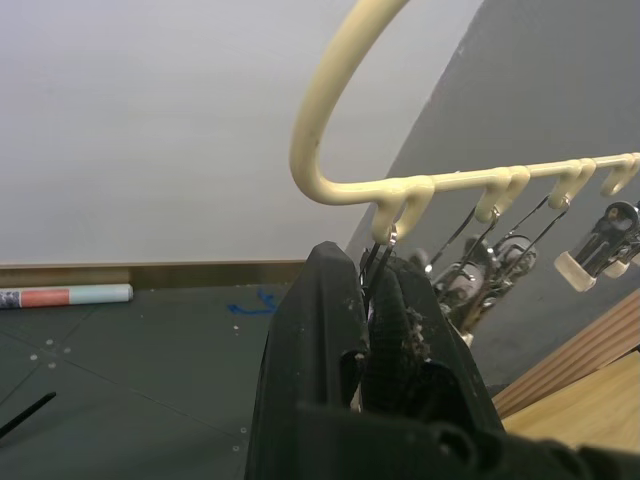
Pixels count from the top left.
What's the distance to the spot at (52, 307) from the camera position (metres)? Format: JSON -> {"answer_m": 0.953}
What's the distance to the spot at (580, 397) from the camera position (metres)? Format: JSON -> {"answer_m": 0.360}
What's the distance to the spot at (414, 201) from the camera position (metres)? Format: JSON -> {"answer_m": 0.090}
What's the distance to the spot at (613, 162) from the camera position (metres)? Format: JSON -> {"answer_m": 0.168}
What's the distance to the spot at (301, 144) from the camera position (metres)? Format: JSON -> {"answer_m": 0.075}
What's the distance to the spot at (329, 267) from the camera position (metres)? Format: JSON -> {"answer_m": 0.078}
